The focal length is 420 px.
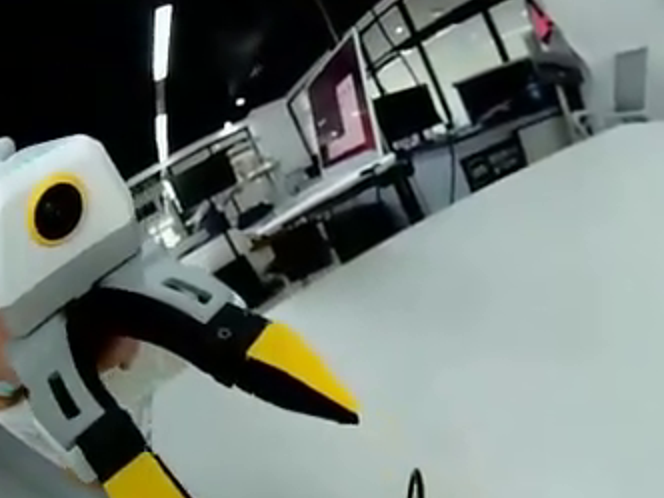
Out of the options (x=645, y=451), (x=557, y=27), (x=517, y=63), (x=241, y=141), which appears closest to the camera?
(x=645, y=451)

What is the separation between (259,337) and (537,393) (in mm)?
151

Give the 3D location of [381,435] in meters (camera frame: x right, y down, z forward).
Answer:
(0.027, 0.109, 0.231)

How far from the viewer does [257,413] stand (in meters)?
0.329

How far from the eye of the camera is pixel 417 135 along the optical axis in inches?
99.29

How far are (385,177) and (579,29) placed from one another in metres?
2.026

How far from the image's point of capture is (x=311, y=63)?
4.427 m

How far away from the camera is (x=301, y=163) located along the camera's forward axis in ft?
16.099

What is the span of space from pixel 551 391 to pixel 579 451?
0.049 meters

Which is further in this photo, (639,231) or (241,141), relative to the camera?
(241,141)

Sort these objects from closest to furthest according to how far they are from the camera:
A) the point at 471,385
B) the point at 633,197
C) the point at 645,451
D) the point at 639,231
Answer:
the point at 645,451 → the point at 471,385 → the point at 639,231 → the point at 633,197

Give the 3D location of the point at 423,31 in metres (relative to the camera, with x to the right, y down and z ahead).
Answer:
(0.743, -2.105, 3.594)

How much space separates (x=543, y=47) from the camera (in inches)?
76.84

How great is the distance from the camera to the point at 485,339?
276mm

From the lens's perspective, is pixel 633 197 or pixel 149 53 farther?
pixel 149 53

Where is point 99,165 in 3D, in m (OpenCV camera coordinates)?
(-0.099, -0.039, 0.158)

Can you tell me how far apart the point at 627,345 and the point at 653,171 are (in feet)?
1.381

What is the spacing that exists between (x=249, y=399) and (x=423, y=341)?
166 millimetres

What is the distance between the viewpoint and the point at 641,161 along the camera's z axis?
1.744ft

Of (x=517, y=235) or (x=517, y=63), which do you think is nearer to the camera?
(x=517, y=235)

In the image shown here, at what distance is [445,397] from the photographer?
0.237m

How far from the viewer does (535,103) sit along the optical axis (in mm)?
2104

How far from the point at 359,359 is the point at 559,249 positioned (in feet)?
0.704
